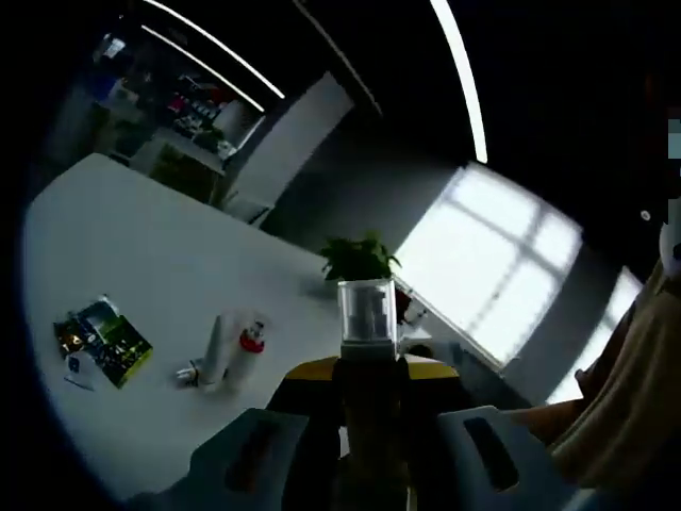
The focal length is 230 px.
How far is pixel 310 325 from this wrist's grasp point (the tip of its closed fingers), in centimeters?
64.9

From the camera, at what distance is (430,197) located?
2.53 m

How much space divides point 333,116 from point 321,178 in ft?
3.35

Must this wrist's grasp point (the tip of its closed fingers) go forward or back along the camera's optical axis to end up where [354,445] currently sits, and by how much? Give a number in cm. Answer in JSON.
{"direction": "back", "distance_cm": 2.4}

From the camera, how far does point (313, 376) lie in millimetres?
92

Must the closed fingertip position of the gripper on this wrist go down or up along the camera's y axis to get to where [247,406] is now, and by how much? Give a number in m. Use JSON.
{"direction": "down", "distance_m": 0.202}

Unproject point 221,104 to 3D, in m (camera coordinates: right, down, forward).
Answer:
(-3.469, -3.860, 3.682)

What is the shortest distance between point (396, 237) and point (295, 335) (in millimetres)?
2116

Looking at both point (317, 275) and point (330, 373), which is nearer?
point (330, 373)

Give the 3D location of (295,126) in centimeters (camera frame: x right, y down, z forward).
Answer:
(-82.7, -165.5, 229.4)

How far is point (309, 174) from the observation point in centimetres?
343.4

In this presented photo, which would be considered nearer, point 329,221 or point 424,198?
point 424,198

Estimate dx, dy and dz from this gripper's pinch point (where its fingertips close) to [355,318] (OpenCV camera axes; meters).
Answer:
(-0.001, -0.023, -0.016)

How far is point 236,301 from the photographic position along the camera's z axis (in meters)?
0.54

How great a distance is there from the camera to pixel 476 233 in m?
2.21

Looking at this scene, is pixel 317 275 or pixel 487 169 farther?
pixel 487 169

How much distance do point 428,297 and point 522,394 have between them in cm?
149.1

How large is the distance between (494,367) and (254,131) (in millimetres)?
3886

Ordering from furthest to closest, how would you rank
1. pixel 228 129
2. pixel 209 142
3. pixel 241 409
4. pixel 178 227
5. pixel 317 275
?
pixel 228 129
pixel 209 142
pixel 317 275
pixel 178 227
pixel 241 409

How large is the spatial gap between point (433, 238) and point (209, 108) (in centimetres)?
580.3

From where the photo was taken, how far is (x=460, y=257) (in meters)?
2.24

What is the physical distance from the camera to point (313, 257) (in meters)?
1.56

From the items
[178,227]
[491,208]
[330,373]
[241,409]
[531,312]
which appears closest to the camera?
[330,373]

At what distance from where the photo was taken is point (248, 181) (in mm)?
2364

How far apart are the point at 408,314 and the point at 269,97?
5.71m

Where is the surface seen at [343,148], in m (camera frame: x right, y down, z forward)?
(-0.324, -1.835, 3.308)

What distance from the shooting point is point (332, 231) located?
2970 mm
